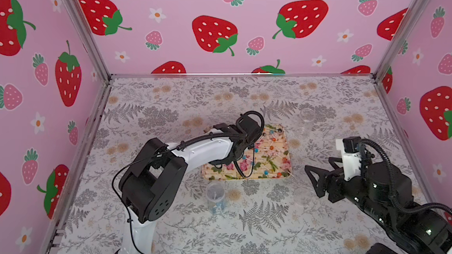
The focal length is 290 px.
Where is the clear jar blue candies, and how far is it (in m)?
(216, 200), 0.791 m
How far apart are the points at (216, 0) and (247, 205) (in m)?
0.69
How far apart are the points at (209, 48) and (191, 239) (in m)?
0.71
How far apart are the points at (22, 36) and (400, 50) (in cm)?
129.2
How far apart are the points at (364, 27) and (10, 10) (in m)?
1.14
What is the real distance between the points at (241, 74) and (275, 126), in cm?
32.4
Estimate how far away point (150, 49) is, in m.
1.17
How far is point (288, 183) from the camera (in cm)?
92.9
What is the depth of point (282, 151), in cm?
100.2
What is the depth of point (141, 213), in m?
0.52
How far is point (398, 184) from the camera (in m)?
0.51
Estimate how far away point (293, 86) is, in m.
1.21
